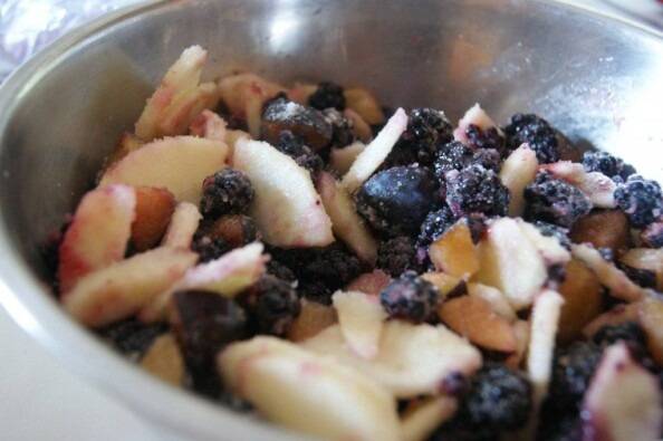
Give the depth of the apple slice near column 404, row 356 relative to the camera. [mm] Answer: 364mm
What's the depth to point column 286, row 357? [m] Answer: 0.342m
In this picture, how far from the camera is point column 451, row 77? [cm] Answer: 53.5cm
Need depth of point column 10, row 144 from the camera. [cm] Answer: 39.4cm
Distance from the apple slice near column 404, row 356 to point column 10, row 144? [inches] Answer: 5.9in
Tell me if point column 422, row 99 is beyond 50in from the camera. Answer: no
